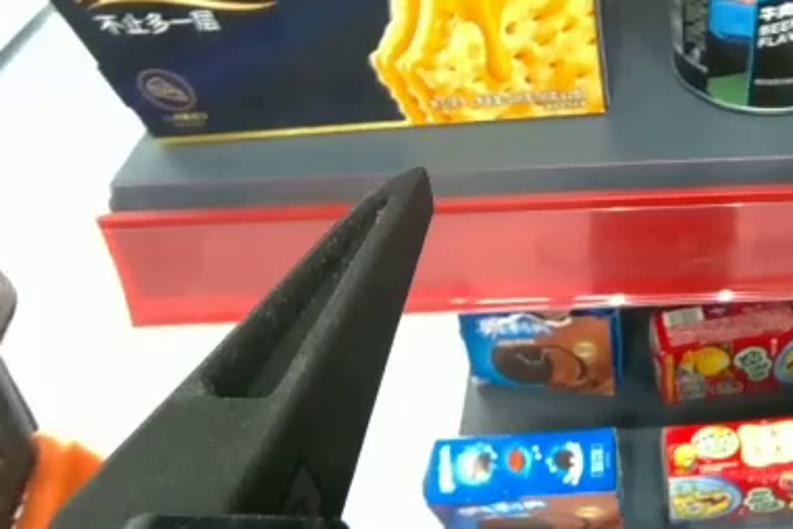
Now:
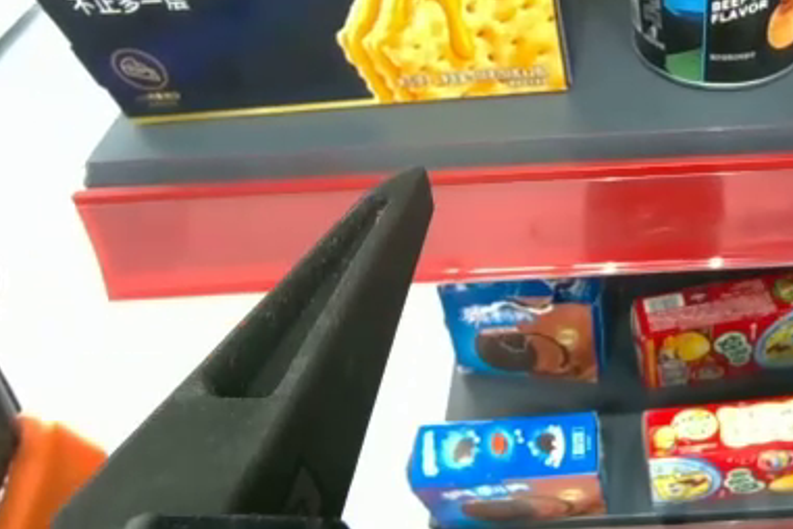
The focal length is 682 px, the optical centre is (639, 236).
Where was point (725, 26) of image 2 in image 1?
[772, 49]
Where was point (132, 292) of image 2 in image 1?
[156, 318]
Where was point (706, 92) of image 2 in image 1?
[749, 117]
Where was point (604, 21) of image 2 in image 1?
[644, 43]
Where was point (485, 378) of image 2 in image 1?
[501, 389]
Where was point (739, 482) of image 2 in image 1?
[760, 501]
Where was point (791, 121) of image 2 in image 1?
out of view
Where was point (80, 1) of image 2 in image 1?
[108, 20]
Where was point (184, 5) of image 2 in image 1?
[215, 25]
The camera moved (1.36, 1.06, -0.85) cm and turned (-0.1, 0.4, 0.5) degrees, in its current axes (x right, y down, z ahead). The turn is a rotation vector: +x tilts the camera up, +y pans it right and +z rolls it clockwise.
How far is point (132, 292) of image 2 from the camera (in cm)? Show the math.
In image 1: (156, 318)
Lens distortion: too large to triangulate
Depth ≈ 26.9 cm
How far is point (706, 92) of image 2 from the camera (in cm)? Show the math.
In image 1: (749, 117)
Lens distortion: small
Without the rotation = (749, 117) rotated by (0.1, -0.4, -0.5) degrees = (743, 115)
Parallax in x = 743 - 706 = 37 px
Pixels from centre = 743 - 639 = 104 px
Depth = (focal length · move right - pixels from centre · move ahead) / parallax = (682 · 1.36 - 104 · (-0.85)) / 37 = (927.52 - (-88.4)) / 37 = 1015.92 / 37 = 27.5 cm
